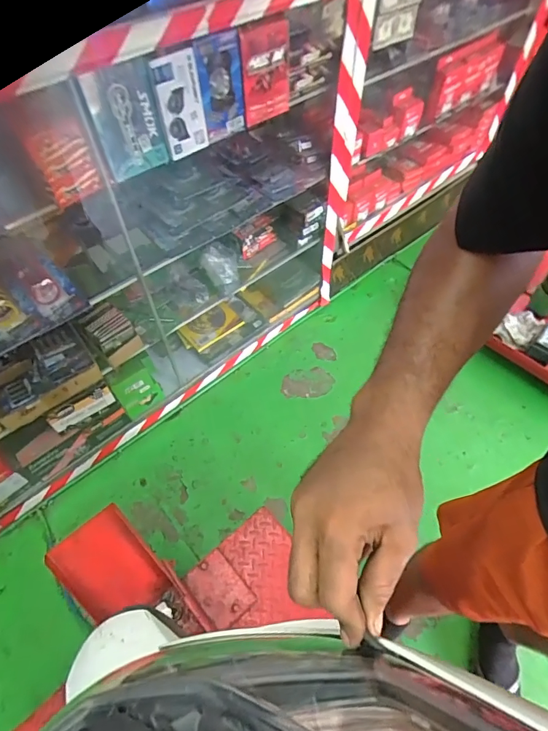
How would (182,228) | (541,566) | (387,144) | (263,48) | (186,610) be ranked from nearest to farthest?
(541,566) → (263,48) → (186,610) → (182,228) → (387,144)

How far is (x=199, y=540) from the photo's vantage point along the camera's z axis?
1171 mm

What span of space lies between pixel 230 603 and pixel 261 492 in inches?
13.83

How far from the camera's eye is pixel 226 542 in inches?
40.60

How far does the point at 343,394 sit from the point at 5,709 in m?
1.22

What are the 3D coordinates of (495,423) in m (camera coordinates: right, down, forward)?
(0.722, 0.189, 1.365)

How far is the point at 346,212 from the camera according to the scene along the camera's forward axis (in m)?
1.42

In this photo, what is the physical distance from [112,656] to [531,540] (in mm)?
495

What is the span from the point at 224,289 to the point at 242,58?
0.57 m

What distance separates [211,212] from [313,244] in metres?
0.47

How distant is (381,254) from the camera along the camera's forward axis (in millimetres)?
1737

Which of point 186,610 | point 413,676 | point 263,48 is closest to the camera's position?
point 413,676

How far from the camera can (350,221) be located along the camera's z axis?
146.7 cm

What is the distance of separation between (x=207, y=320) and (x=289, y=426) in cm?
46.5

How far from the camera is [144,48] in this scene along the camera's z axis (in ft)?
2.29

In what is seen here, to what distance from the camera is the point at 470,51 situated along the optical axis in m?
1.33

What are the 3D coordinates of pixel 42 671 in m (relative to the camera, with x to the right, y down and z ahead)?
(-0.585, 0.771, 1.056)

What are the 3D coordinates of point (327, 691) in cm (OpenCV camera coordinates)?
(3.1, 19.0, 24.4)

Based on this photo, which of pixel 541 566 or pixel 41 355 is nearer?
pixel 541 566

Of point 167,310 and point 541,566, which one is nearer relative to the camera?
point 541,566

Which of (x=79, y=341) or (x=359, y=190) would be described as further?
(x=359, y=190)

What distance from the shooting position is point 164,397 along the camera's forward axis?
1.35m

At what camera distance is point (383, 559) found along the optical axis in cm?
26.3
